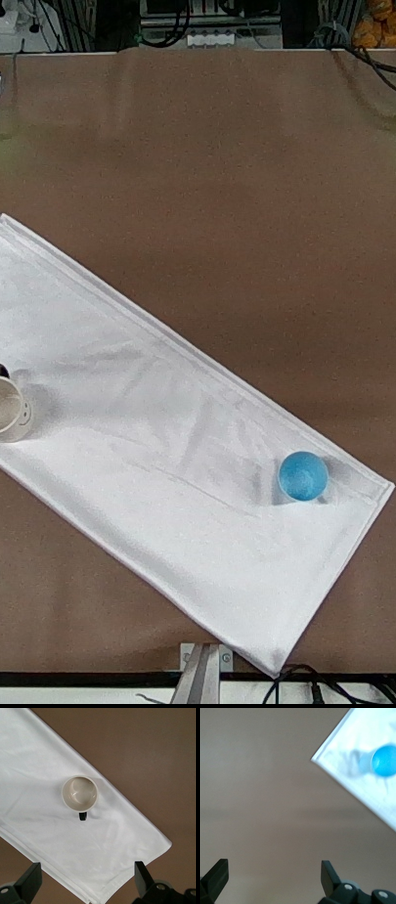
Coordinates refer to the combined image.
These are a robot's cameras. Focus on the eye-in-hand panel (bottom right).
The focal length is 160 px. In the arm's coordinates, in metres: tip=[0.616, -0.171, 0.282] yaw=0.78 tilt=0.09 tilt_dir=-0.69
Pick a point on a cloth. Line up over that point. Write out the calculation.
Cloth: at (381, 797)
Spot straight below the gripper: (280, 811)
Offset right in the image ≈ 0.289 m
Offset up in the image ≈ 0.033 m
Image right, in the arm's axes = (cos(yaw), sin(yaw)) = (cos(0.78), sin(0.78)) = (0.711, 0.703)
Image up, in the arm's axes = (-sin(yaw), cos(yaw)) = (-0.703, 0.711)
Move = offset right · image right + offset up · image up = 0.289 · (0.711, 0.703) + 0.033 · (-0.703, 0.711) = (0.182, 0.227) m
Goal = tip + move = (0.616, -0.171) + (0.182, 0.227) = (0.798, 0.056) m
Length of the move = √(0.182² + 0.227²) = 0.291 m
Lined up before the move (within 0.02 m)? 0.291 ≥ 0.02, so no
